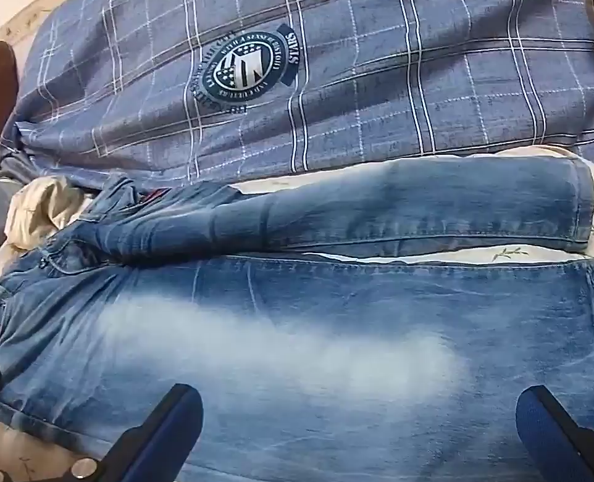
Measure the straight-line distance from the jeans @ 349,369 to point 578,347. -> 0.130 m.
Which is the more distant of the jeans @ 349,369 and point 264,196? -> Point 264,196.
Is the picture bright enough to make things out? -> Yes, the scene is well lit and the main things are easy to make out.
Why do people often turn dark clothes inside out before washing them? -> To help reduce fading.
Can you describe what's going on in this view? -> A pair of faded blue jeans is laid out on a pale cloth, with a blue-grey checked fabric bearing a round printed emblem behind it. Two dark blue gripper fingers reach in from the bottom of the view, and neither seems to be holding anything.
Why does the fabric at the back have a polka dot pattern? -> It doesn't have polka dots; it has a checked pattern of pale lines on blue-grey.
